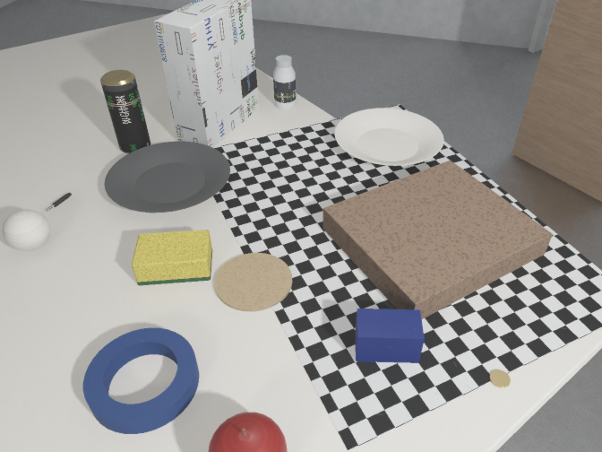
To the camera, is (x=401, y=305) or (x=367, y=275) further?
(x=367, y=275)

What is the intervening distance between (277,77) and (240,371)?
605 millimetres

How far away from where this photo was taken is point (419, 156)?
89.0 cm

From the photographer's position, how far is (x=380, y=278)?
66.0cm

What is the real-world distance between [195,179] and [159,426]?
1.386 ft

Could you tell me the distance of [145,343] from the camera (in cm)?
59.5

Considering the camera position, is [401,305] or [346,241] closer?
[401,305]

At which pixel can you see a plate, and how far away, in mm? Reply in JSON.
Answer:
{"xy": [389, 136], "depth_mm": 950}

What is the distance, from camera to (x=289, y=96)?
3.350 feet

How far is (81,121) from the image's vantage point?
3.309 ft

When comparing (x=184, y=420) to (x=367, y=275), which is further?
(x=367, y=275)

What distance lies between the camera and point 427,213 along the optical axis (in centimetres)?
72.7

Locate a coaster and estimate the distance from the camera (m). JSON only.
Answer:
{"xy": [253, 282], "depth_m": 0.684}

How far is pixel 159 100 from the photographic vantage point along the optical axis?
106.8 cm

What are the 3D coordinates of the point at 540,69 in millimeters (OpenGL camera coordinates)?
(870, 568, -1847)

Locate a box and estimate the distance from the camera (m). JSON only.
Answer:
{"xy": [434, 237], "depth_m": 0.690}

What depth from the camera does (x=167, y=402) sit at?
0.54 metres

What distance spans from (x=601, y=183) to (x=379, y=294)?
5.050 feet

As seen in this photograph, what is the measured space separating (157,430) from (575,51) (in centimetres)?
178.3

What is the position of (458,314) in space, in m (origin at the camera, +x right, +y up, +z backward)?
(0.197, -0.110, -0.642)

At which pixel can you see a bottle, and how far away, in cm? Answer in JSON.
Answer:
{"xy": [284, 83], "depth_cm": 100.1}
